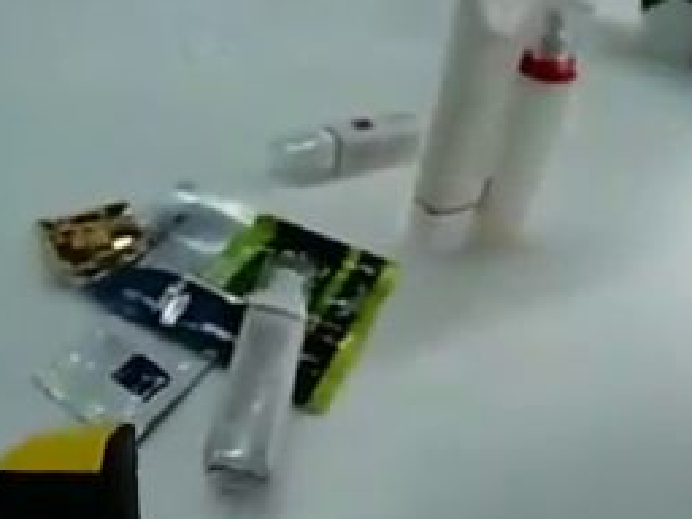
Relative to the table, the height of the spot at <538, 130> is 8.6 cm.
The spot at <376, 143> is 1.8 cm above the table.
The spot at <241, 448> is 2.8 cm above the table.
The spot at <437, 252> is 0.0 cm above the table.
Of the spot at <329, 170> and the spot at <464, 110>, the spot at <329, 170> is lower.
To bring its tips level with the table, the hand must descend 11.4 cm.
